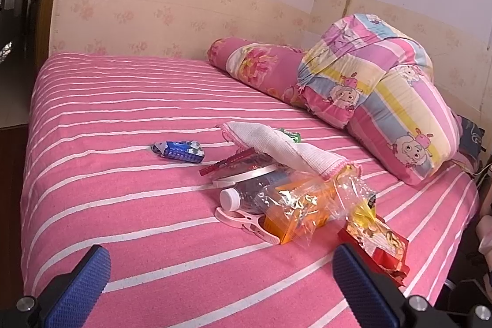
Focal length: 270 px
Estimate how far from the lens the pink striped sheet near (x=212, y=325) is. 0.234 m
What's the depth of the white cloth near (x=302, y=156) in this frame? 0.334 m
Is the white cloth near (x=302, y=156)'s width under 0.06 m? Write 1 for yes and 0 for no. 1
